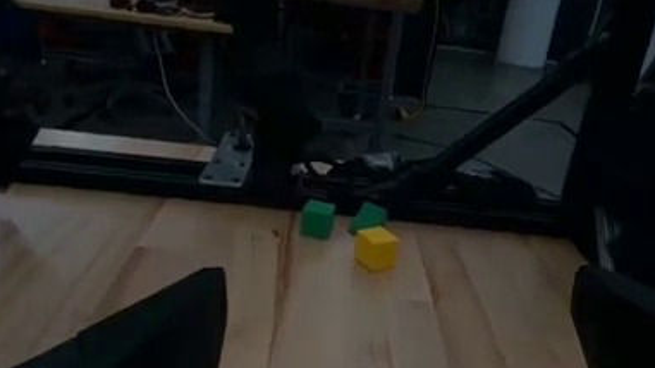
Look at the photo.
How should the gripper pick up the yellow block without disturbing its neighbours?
Grip opposite sides gently, lift straight up
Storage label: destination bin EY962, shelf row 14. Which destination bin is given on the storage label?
Bin EY962
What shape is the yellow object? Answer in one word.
Cube
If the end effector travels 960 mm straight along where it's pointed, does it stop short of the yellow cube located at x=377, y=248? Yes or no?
no
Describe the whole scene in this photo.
Small green and yellow blocks sit on a light wooden surface, with dark gripper fingers at the lower left and right edges. Behind them is a dark frame with a metal bracket, and beyond it a dim room with tables and cables. The lighting is low overall.
